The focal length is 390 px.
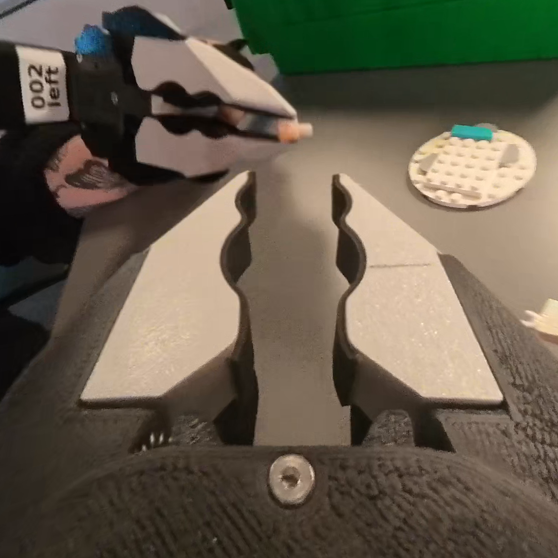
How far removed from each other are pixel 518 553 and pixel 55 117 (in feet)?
0.877

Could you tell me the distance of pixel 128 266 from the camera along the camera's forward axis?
0.094m

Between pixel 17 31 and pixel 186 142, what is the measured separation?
304.2 cm

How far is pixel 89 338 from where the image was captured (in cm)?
7.9

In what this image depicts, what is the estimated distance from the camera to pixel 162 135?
0.189m

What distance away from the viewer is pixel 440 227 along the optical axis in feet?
0.636

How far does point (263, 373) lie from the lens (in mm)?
189

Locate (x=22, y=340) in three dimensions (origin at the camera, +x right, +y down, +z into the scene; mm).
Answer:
(-226, 49, 367)

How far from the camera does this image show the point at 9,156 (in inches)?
12.75

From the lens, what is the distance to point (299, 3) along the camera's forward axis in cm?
27.6

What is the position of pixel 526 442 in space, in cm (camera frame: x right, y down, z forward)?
(3.7, 2.3, 6.1)

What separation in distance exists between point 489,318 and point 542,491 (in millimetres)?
31

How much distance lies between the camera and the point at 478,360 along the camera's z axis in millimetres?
72

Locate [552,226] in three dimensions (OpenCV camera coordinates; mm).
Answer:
(126, -26, 171)

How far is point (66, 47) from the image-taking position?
2341mm
